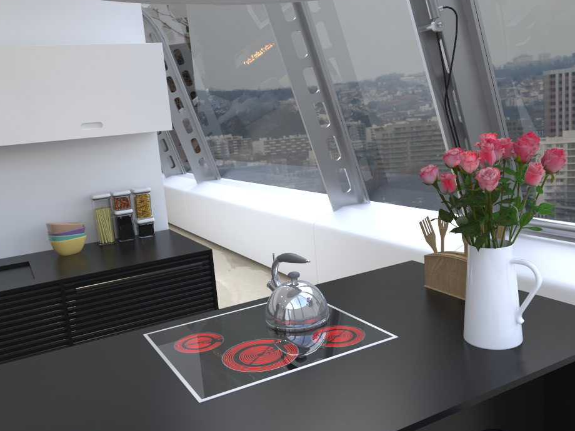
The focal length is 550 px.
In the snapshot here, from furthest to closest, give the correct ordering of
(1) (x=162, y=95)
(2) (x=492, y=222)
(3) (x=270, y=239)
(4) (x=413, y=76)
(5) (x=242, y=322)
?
(3) (x=270, y=239) → (4) (x=413, y=76) → (1) (x=162, y=95) → (5) (x=242, y=322) → (2) (x=492, y=222)

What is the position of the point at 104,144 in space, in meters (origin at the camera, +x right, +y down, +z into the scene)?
(-1.17, -0.45, 3.50)

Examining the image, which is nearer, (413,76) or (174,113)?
(413,76)

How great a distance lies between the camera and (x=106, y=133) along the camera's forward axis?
3.18m

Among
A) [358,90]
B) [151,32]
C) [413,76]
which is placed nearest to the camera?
[413,76]

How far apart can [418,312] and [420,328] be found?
142mm

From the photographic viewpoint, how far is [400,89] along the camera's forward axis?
3815 millimetres

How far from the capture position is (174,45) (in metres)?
7.06

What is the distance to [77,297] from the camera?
276 centimetres

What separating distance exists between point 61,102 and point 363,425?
2.54m

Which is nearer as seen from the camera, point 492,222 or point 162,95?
point 492,222

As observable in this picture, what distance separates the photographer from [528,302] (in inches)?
59.6

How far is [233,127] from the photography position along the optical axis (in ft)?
21.7

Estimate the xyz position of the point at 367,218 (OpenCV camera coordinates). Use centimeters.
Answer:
(62, 3, 432)

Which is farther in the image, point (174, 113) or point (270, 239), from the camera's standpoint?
point (174, 113)

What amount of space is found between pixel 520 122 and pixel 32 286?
2.70m

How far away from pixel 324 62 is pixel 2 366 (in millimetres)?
3421

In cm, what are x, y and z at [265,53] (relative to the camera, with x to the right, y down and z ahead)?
(-21, -152, 517)

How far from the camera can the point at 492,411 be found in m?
1.85

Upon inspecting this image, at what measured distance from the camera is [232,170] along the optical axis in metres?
7.29

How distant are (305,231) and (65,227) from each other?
7.17ft

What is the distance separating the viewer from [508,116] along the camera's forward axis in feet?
10.4

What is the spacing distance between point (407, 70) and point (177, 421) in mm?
2965
